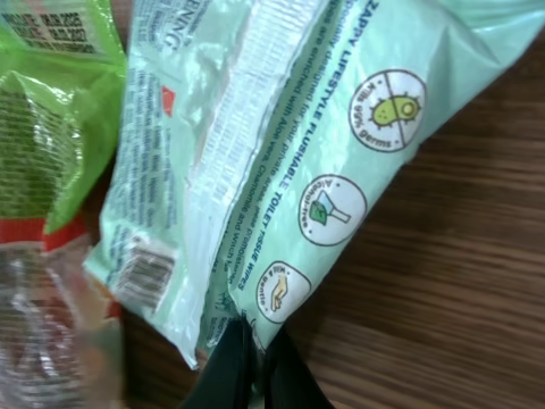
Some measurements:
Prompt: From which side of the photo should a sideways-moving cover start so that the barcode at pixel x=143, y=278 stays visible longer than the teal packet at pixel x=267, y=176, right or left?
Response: right

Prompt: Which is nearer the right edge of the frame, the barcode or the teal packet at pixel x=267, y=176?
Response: the teal packet

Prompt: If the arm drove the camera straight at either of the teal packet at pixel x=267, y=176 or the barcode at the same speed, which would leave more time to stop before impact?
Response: the barcode

